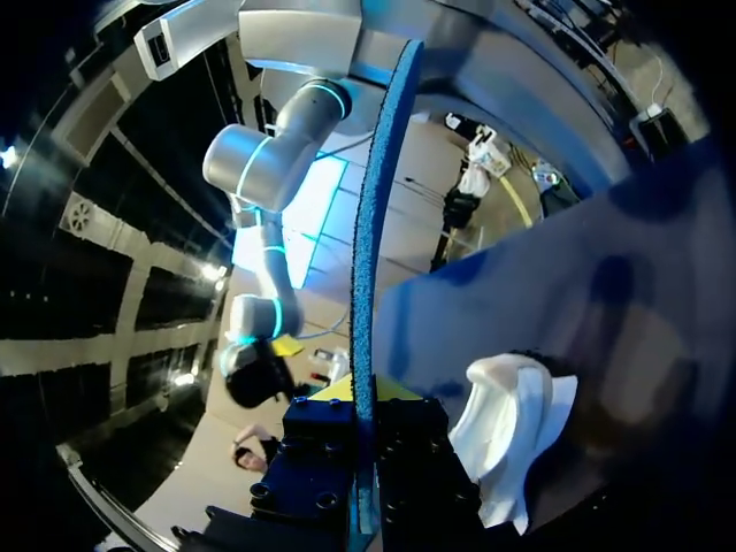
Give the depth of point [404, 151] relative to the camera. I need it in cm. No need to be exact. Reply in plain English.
The estimated depth of point [404, 151] from the camera is 235cm.
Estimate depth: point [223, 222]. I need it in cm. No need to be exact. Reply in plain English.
From the look of it, point [223, 222] is 484cm from the camera.
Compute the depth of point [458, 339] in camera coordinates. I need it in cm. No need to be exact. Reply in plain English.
The camera is separated from point [458, 339] by 43cm.
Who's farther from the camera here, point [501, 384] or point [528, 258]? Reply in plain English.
Between point [501, 384] and point [528, 258], the one lying at greater depth is point [528, 258].
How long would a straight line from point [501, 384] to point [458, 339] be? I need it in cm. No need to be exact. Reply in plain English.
As the crow flies, point [501, 384] to point [458, 339] is 28cm.
